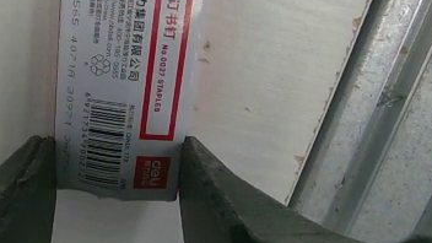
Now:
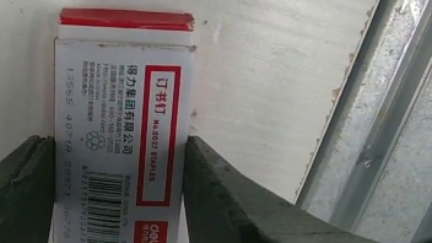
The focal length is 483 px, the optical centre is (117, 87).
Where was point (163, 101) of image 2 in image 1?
[174, 24]
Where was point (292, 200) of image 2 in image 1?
[310, 140]
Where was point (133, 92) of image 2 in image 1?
[142, 13]
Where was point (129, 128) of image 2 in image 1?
[136, 52]
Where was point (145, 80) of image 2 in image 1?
[156, 0]
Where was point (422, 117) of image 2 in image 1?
out of view
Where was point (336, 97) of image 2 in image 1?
[357, 27]
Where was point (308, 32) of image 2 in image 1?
out of view
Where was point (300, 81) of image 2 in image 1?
[318, 10]
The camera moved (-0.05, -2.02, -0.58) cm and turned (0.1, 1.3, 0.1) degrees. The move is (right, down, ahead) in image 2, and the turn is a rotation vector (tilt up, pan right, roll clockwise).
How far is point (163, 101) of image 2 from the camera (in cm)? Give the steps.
In image 1: (174, 24)
Lens distortion: small
Without the rotation = (174, 24) rotated by (-0.1, -1.3, -0.1) degrees = (163, 25)
Parallax in y = 25 - 101 = -76 px
Pixels from centre = 25 - 87 = -62 px
Depth = (focal length * move down - pixels from centre * move ahead) / parallax = (483 * (-2.02) - (-62) * (-0.58)) / (-76) = (-975.66 - 35.96) / (-76) = -1011.62 / (-76) = 13.3 cm
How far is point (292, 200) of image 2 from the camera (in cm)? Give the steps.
In image 1: (310, 140)
Lens distortion: small
Without the rotation = (310, 140) rotated by (-0.1, -1.3, -0.1) degrees = (298, 140)
Parallax in y = 140 - 200 = -60 px
Pixels from centre = 140 - 87 = 53 px
Depth = (focal length * move down - pixels from centre * move ahead) / parallax = (483 * (-2.02) - 53 * (-0.58)) / (-60) = (-975.66 - (-30.74)) / (-60) = -944.92 / (-60) = 15.7 cm
